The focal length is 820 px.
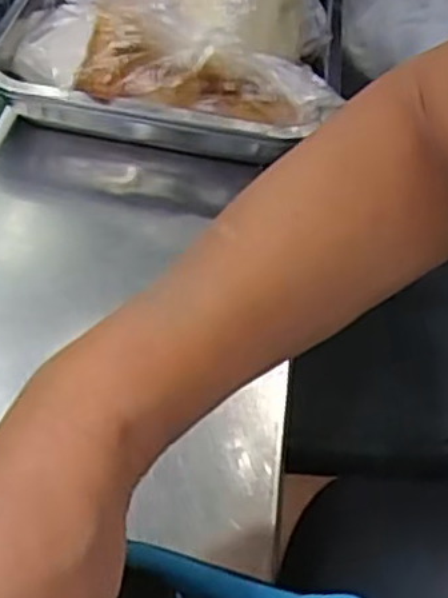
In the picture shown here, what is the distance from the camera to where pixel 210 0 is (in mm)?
588

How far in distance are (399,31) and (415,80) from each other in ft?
2.23

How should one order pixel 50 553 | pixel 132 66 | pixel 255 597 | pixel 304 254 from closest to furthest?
pixel 50 553 → pixel 304 254 → pixel 255 597 → pixel 132 66

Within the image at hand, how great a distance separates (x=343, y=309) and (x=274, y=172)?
0.194ft

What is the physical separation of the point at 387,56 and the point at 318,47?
12.01 inches

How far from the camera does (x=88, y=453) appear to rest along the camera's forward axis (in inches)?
8.92

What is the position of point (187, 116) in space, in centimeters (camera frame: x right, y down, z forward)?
(-2.6, -12.7, 56.7)

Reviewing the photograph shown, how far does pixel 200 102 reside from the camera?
56.8cm

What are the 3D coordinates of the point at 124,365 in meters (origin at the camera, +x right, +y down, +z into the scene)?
(-0.029, 0.019, 0.240)

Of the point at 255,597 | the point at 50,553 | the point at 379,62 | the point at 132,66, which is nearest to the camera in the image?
the point at 50,553

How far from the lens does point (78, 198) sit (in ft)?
1.96

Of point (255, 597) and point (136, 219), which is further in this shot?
point (136, 219)

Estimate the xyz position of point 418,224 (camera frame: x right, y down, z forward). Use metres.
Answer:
(0.072, -0.028, 0.305)

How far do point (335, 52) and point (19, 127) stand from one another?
0.832ft

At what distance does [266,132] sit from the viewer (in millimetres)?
567

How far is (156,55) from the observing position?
0.56 m

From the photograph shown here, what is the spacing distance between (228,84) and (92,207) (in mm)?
135

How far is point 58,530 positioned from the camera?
21.7cm

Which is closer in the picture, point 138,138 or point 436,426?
point 138,138

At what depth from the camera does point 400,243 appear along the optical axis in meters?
0.30

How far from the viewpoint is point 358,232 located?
0.29 metres

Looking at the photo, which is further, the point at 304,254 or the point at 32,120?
the point at 32,120

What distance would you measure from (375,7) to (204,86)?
0.48 m
